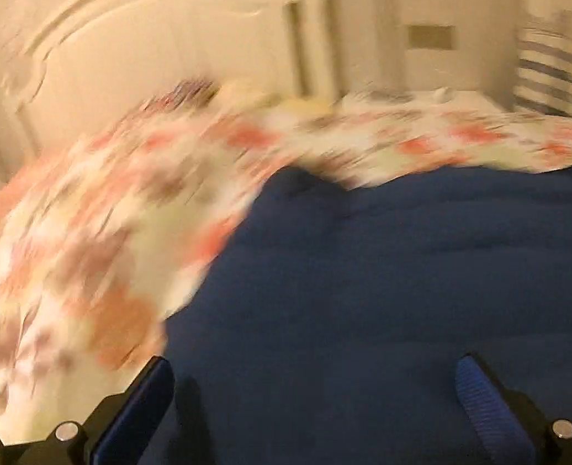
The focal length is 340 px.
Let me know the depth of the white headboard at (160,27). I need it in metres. 1.015 m
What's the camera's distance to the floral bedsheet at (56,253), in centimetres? 24.9 cm
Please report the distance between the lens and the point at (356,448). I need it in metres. 0.085 m
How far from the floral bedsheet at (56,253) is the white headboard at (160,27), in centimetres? 111.3 cm
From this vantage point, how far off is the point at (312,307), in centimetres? 13.3 cm
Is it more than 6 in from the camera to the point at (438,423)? no
